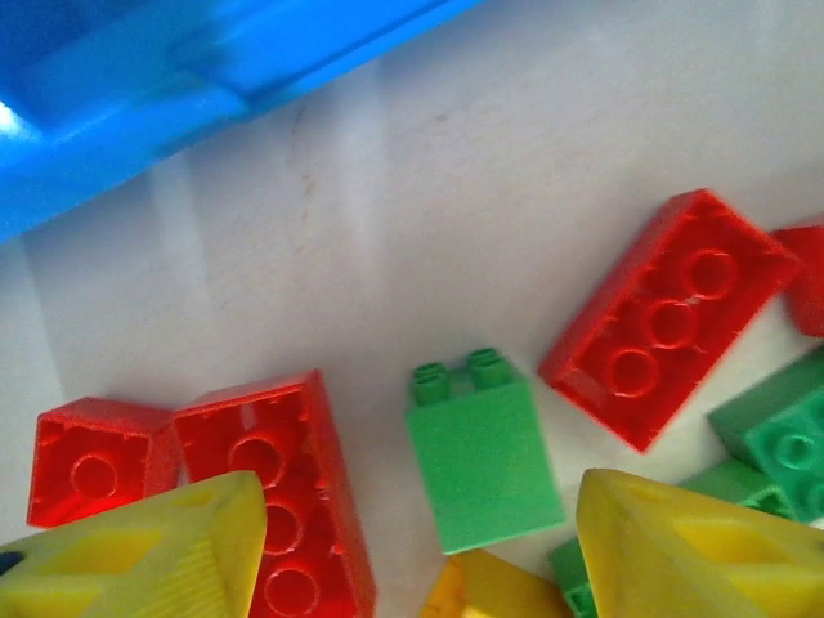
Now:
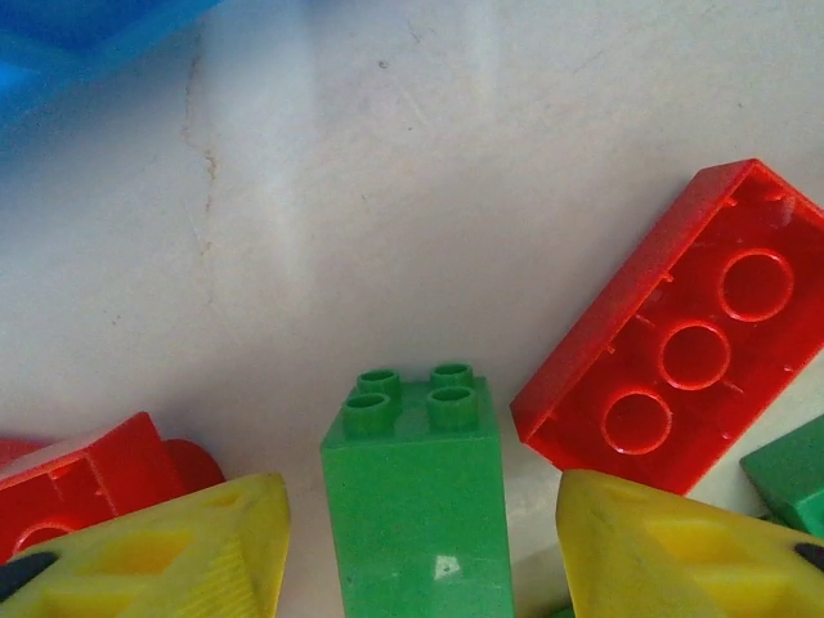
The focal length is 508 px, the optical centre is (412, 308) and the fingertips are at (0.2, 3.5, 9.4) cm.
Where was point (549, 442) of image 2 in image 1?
[569, 387]
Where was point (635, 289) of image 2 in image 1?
[626, 277]
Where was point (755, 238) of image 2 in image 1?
[708, 242]
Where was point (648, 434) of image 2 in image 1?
[640, 382]
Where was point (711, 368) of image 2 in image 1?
[682, 332]
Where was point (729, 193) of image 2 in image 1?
[687, 212]
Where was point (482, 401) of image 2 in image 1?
[512, 367]
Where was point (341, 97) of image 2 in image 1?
[410, 139]
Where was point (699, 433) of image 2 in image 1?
[674, 380]
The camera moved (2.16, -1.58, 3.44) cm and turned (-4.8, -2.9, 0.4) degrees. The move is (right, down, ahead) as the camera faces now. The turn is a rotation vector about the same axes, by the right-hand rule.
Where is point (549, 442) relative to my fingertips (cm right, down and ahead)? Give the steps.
Match in image 1: (569, 387)
Lens distortion: small
With the camera's turn undone = (569, 387) rotated by (4.8, 2.9, -0.4) degrees = (596, 344)
Shift in y = 344 − 442 = -98 px
Pixels from centre = 344 − 308 = 36 px
Depth = (focal length × move down − pixels from centre × move ahead) / shift = (508 × (-1.58) − 36 × 3.44) / (-98) = (-802.64 − 123.84) / (-98) = -926.48 / (-98) = 9.5 cm
Right of the camera = (x − centre x) × depth / focal length = (549 − 412) × 9.5 / 508 = 2.6 cm
Down from the camera = (y − centre y) × depth / focal length = (442 − 308) × 9.5 / 508 = 2.5 cm
Offset = (right, down, depth) − fingertips = (2.6, 2.5, 9.5) − (0.2, 3.5, 9.4) = (2.4, -1.0, 0.1) cm
Between the fingers? maybe
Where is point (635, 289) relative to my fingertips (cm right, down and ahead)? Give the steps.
Match in image 1: (626, 277)
Lens distortion: small
With the camera's turn undone = (626, 277) rotated by (4.8, 2.9, -0.4) degrees = (659, 231)
Shift in y = 231 − 289 = -58 px
Pixels from centre = 231 − 308 = -77 px
Depth = (focal length × move down − pixels from centre × move ahead) / shift = (508 × (-1.58) − (-77) × 3.44) / (-58) = (-802.64 − (-264.88)) / (-58) = -537.76 / (-58) = 9.3 cm
Right of the camera = (x − centre x) × depth / focal length = (635 − 412) × 9.3 / 508 = 4.1 cm
Down from the camera = (y − centre y) × depth / focal length = (289 − 308) × 9.3 / 508 = -0.3 cm
Offset = (right, down, depth) − fingertips = (4.1, -0.3, 9.3) − (0.2, 3.5, 9.4) = (3.9, -3.8, -0.1) cm
Between the fingers? no
